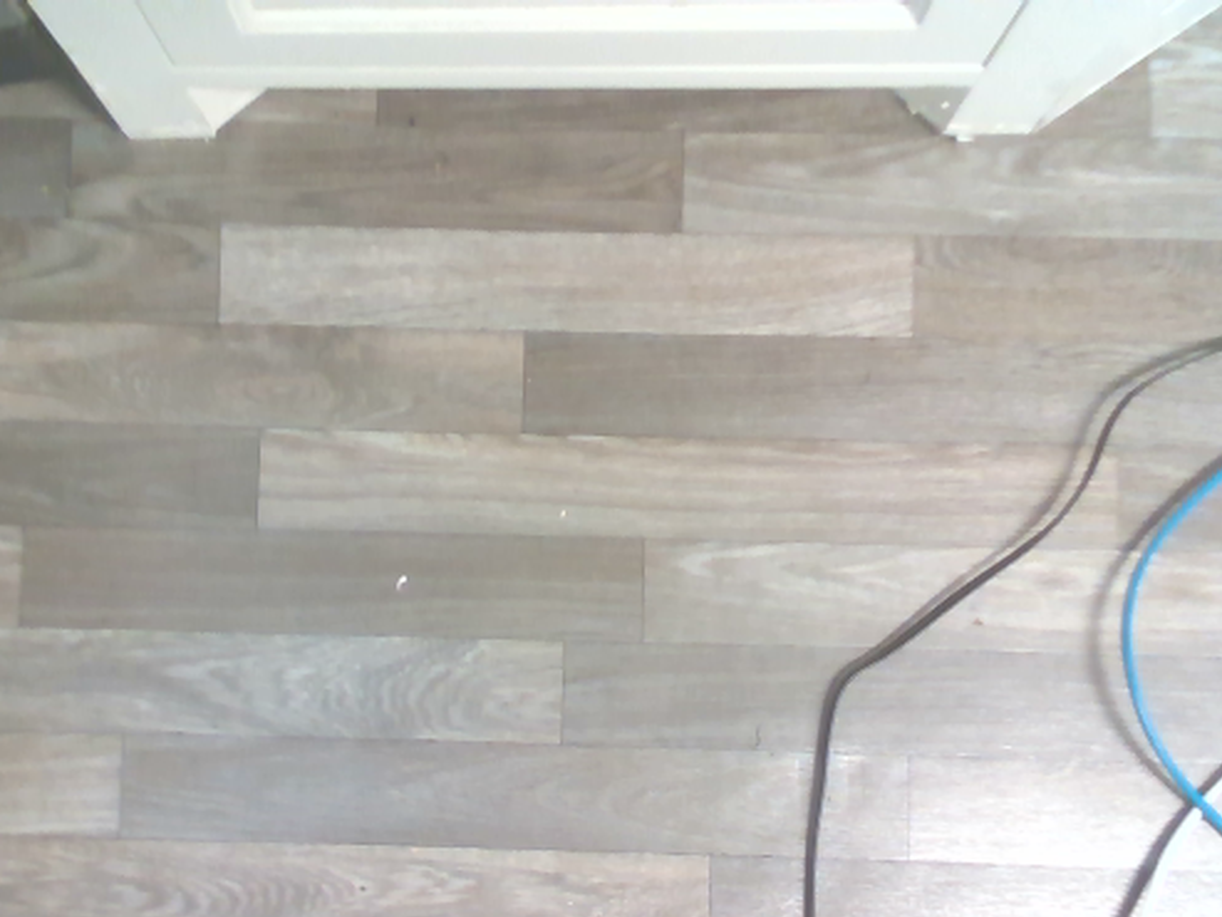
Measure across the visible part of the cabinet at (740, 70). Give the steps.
Real size: about 63.3 cm
Edge pixels: (78, 70), (1126, 70)
Size in the image = 1126 - 78 = 1048 px
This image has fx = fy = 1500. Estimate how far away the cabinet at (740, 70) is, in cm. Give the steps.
Depth = focal length * real size / size in the image = 1500 * 63.3 / 1048 = 90.6 cm
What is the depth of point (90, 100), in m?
0.980
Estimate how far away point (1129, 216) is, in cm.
96.7
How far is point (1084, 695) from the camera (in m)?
0.951
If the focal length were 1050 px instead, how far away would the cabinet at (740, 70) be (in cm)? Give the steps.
Depth = focal length * real size / size in the image = 1050 * 63.3 / 1048 = 63.4 cm
